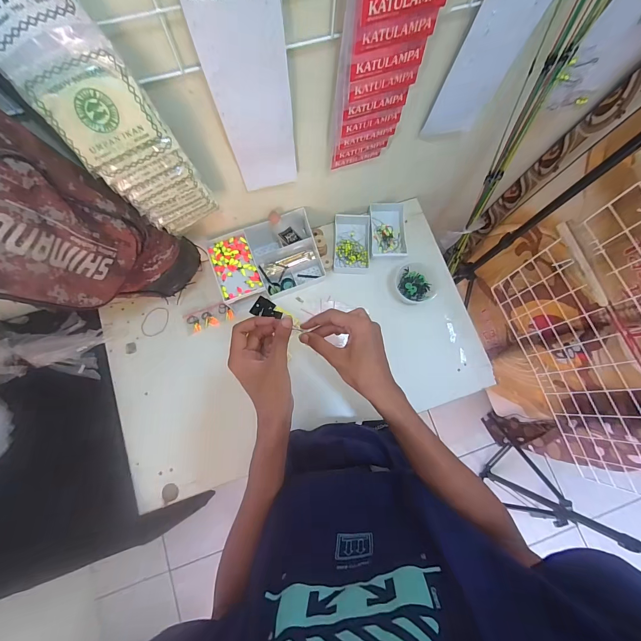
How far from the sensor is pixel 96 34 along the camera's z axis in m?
0.284

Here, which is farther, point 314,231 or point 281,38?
point 314,231

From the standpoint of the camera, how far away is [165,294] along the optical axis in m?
0.613

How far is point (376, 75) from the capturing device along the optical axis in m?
0.402

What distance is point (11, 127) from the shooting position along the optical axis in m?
0.292

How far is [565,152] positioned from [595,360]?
0.496 m

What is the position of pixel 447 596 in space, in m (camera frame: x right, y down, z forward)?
(0.092, 0.200, 0.228)

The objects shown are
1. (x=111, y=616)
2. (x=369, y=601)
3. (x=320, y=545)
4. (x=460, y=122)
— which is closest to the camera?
(x=369, y=601)

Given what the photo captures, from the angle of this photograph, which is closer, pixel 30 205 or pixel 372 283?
pixel 30 205

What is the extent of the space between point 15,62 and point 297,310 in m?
0.554

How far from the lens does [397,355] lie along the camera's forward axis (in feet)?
2.451

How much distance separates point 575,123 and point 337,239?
1.945 ft

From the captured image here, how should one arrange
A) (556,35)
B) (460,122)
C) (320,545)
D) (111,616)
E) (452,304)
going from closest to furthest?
(320,545), (556,35), (460,122), (452,304), (111,616)

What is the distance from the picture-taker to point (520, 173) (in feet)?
2.896

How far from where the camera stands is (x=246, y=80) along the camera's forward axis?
0.359 m

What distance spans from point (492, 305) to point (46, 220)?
130.7 cm

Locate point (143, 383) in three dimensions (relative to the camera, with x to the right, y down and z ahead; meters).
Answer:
(-0.393, 0.140, 0.698)

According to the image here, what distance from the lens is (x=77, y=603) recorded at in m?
1.026

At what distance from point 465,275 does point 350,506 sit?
0.902 m

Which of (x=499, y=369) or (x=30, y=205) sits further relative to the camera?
(x=499, y=369)

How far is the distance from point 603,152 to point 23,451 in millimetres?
1369

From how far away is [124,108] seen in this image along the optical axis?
33.0 centimetres

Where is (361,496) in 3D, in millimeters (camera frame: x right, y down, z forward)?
(47, 200, 358)
